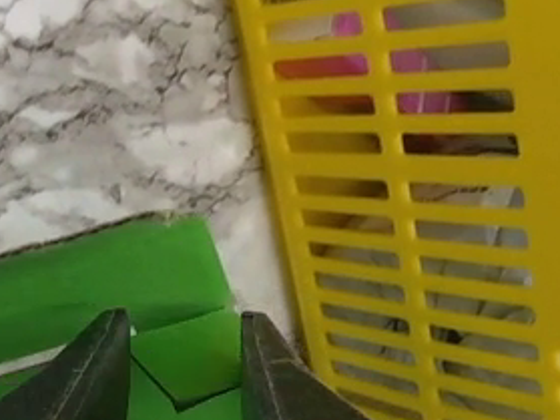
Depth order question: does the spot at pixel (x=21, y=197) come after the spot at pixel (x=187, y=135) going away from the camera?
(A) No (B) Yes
A
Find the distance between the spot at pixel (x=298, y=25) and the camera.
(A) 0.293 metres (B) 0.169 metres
A
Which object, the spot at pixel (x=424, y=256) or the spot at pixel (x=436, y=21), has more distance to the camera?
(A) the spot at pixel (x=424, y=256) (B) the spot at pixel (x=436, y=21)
A
